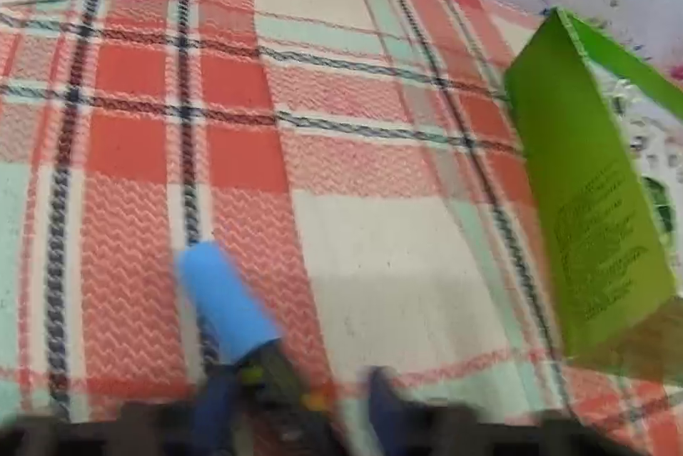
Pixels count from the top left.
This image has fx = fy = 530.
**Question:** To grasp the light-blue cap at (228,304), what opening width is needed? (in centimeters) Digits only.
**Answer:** 1.8

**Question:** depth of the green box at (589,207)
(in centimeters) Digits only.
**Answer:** 21.6

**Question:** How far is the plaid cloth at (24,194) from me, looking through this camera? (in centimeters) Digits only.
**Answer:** 16.8

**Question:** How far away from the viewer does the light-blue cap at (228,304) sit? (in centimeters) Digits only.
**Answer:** 15.3

